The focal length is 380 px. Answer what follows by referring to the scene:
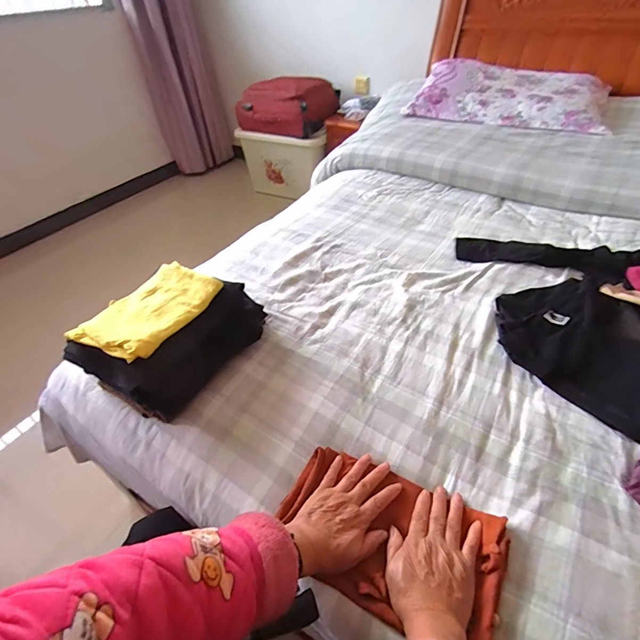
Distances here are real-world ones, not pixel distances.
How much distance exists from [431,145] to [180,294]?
3.577 ft

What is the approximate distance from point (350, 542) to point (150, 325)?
0.43m

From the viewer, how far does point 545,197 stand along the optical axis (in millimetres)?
1126

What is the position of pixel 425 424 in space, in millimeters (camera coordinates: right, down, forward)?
(161, 159, 584)

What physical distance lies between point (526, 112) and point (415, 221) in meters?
0.82

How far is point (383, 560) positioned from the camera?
0.47 m

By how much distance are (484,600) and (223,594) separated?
11.39 inches

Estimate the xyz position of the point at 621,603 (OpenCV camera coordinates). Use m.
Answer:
(0.322, 0.303, 0.409)

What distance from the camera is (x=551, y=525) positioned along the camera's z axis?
1.542 ft

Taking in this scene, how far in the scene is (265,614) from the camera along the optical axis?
36.5cm

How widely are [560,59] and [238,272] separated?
6.369 feet

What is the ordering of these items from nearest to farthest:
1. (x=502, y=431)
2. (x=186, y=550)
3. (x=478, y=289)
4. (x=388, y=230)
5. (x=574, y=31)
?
(x=186, y=550), (x=502, y=431), (x=478, y=289), (x=388, y=230), (x=574, y=31)

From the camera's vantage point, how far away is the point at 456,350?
69.3cm

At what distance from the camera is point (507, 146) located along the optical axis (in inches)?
51.51

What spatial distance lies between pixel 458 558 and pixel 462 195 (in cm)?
106.6

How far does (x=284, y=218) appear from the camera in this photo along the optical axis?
114.8 centimetres

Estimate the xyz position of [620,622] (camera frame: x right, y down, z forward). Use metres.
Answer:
(0.312, 0.315, 0.398)

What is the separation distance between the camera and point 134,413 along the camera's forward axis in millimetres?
653

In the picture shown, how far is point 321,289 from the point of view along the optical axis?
86.3 centimetres

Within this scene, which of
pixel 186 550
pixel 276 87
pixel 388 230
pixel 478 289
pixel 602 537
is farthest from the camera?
pixel 276 87

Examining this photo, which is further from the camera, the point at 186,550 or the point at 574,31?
the point at 574,31

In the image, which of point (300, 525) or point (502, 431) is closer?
point (300, 525)
